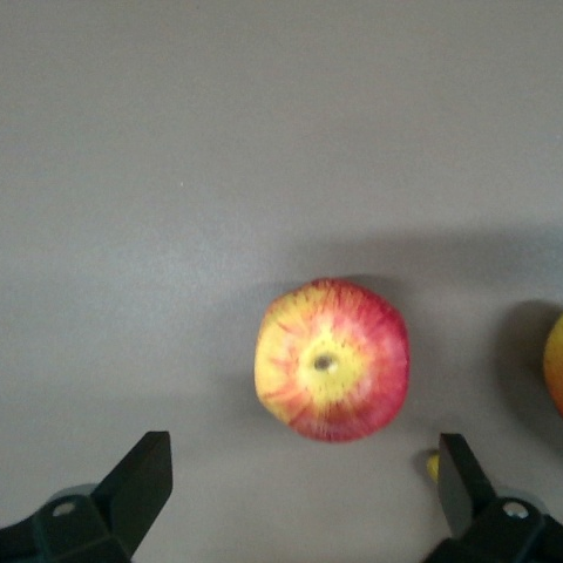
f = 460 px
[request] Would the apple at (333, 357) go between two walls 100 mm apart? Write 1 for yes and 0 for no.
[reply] 1
